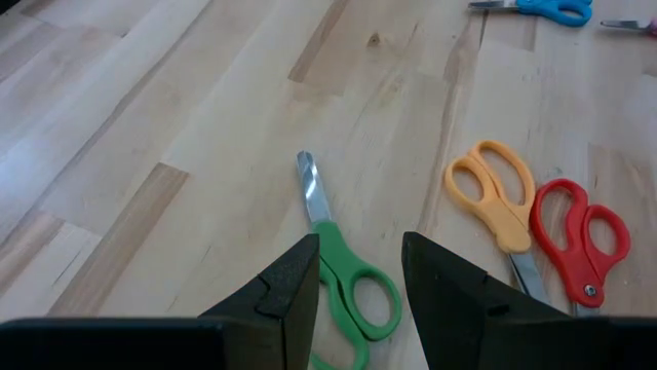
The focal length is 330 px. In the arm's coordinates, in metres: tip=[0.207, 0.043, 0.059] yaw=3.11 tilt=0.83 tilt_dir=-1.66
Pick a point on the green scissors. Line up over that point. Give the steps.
Green scissors: at (343, 267)
Where the gripper would land: (343, 289)
Error right in the picture ≈ 0.001 m
Error up in the picture ≈ 0.011 m
Picture right, in the arm's axes = (cos(yaw), sin(yaw)) = (cos(3.11), sin(3.11)) = (-1.000, 0.032)
Picture up, in the arm's axes = (-sin(yaw), cos(yaw)) = (-0.032, -1.000)
Move = error right · picture right + error up · picture up = 0.001 · (-1.000, 0.032) + 0.011 · (-0.032, -1.000) = (-0.001, -0.011) m
Target = tip + move = (0.207, 0.043) + (-0.001, -0.011) = (0.206, 0.032) m
Length of the move = √((-0.001)² + (-0.011)²) = 0.011 m
Already lined up (within 0.02 m)? 0.011 < 0.02, so yes
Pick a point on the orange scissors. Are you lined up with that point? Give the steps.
Orange scissors: at (503, 215)
Where the gripper would land: (343, 289)
Error right in the picture ≈ 0.097 m
Error up in the picture ≈ 0.043 m
Picture right, in the arm's axes = (cos(yaw), sin(yaw)) = (cos(3.11), sin(3.11)) = (-1.000, 0.032)
Picture up, in the arm's axes = (-sin(yaw), cos(yaw)) = (-0.032, -1.000)
Move = error right · picture right + error up · picture up = 0.097 · (-1.000, 0.032) + 0.043 · (-0.032, -1.000) = (-0.098, -0.040) m
Target = tip + move = (0.207, 0.043) + (-0.098, -0.040) = (0.109, 0.003) m
Length of the move = √((-0.098)² + (-0.040)²) = 0.106 m
Lined up (within 0.02 m)? 0.106 ≥ 0.02, so no
